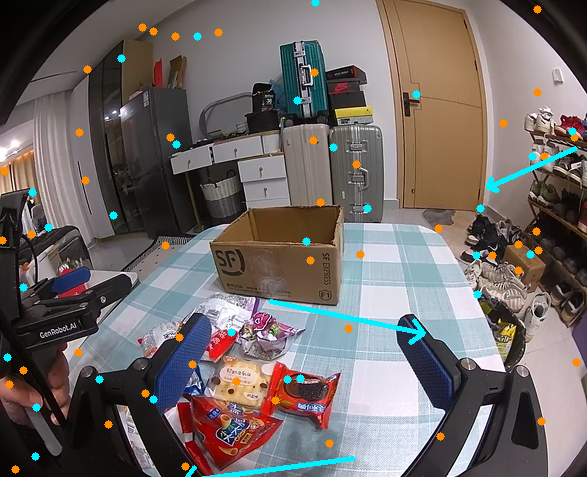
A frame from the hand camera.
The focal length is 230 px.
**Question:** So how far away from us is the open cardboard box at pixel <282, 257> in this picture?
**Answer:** Roughly 311mm from the viewpoint.

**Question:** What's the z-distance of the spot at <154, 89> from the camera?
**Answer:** It's 1248mm away.

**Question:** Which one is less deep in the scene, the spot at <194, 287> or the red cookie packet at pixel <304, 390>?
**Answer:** The nearer one is the red cookie packet at pixel <304, 390>.

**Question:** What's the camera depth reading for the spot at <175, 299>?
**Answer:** 397mm or so.

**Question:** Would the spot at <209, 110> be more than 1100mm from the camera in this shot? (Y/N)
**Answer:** Y

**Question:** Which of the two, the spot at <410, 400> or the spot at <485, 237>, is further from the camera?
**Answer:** My answer is the spot at <485, 237>.

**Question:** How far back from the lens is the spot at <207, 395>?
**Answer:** The depth is 200mm.

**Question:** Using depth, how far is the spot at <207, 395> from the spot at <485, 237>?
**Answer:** The distance is about 1777mm.

